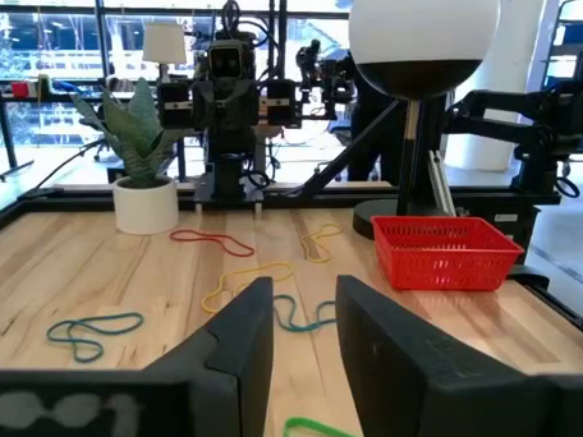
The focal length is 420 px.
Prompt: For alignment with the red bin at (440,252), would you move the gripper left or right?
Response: right

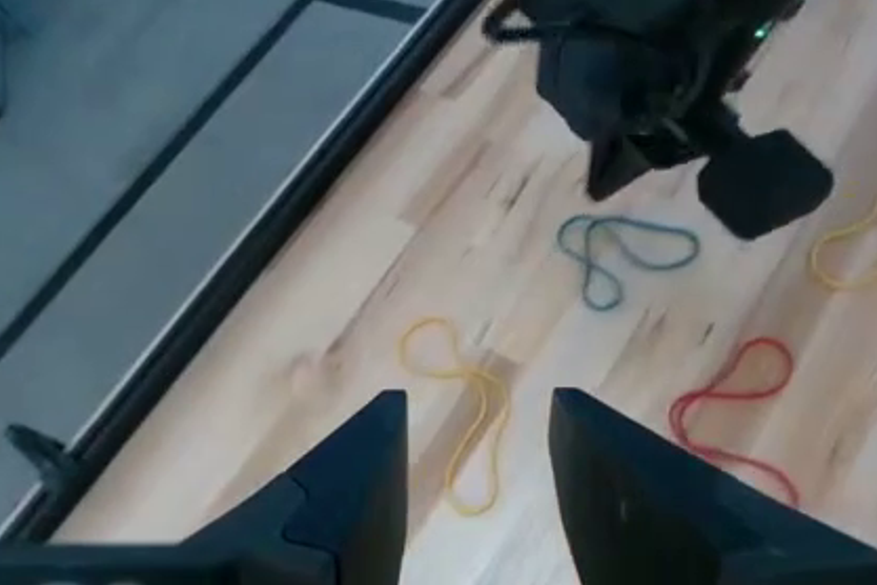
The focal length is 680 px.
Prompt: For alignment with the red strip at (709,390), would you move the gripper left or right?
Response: right

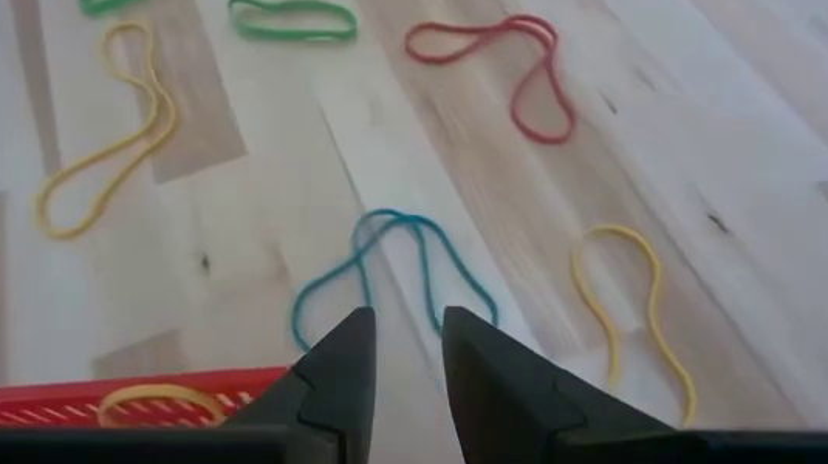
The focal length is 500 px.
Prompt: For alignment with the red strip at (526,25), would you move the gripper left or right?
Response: right

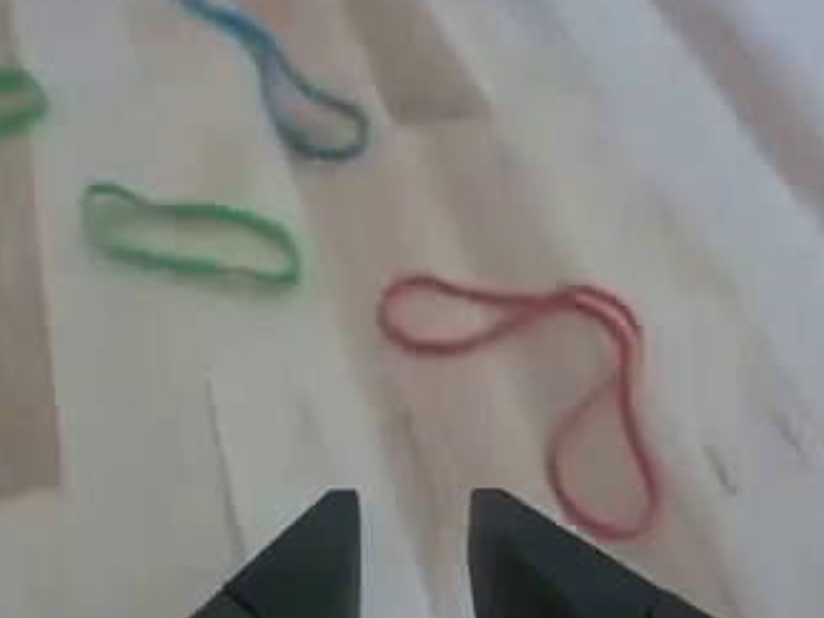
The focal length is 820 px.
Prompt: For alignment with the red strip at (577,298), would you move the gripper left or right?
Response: right

